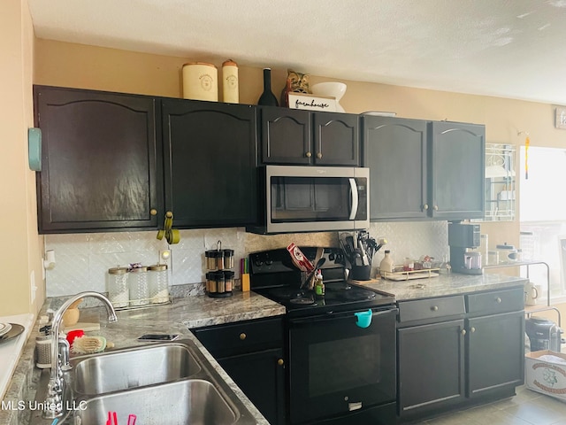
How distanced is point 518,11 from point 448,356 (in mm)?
2203

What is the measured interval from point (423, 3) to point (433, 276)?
2.08 metres

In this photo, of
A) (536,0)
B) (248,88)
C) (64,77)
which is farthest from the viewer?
(248,88)

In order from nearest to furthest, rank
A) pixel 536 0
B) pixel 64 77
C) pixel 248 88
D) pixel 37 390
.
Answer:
pixel 37 390, pixel 536 0, pixel 64 77, pixel 248 88

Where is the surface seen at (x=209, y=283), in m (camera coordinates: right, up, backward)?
(-0.48, -0.47, -2.71)

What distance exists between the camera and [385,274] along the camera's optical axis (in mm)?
3268

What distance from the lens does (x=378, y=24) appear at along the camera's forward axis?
2275 millimetres

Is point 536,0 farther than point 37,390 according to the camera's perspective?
Yes

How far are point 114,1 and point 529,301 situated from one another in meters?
4.15

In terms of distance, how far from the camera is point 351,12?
2.13 meters

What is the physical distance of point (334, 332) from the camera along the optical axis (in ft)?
8.18

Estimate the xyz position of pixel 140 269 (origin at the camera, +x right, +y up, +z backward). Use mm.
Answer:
(-877, -350, -2537)

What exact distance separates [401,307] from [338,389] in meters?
0.68

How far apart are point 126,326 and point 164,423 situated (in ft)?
2.72

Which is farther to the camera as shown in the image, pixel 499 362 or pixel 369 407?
pixel 499 362

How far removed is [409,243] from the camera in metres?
3.56

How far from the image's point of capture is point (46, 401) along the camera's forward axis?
4.10 feet

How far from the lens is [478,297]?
3.02 meters

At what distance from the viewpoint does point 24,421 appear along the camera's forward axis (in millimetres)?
1194

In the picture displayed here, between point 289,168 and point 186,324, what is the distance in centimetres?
111

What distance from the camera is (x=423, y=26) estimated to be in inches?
91.1

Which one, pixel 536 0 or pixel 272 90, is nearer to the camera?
pixel 536 0

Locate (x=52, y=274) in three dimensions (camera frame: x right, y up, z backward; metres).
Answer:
(-1.36, -0.37, -2.44)
